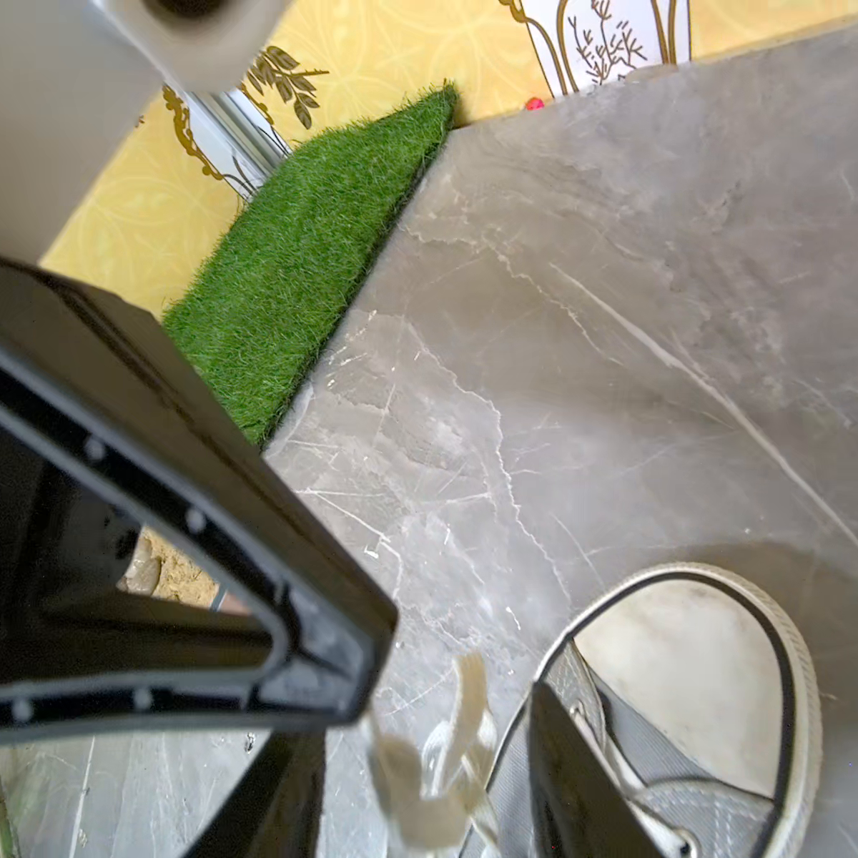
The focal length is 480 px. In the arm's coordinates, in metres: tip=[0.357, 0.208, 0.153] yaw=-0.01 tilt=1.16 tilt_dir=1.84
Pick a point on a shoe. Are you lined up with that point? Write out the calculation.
Shoe: at (681, 677)
Where the gripper would land, going straight down: (419, 706)
Error right in the picture ≈ 0.038 m
Error up in the picture ≈ 0.017 m
Picture right, in the arm's axes = (cos(yaw), sin(yaw)) = (cos(-0.01), sin(-0.01)) = (1.000, -0.010)
Picture up, in the arm's axes = (-sin(yaw), cos(yaw)) = (0.010, 1.000)
Move = error right × picture right + error up × picture up = 0.038 × (1.000, -0.010) + 0.017 × (0.010, 1.000) = (0.038, 0.017) m
Goal = tip + move = (0.357, 0.208) + (0.038, 0.017) = (0.395, 0.225) m
Length of the move = √(0.038² + 0.017²) = 0.042 m
Lined up (within 0.02 m)? 0.042 ≥ 0.02, so no
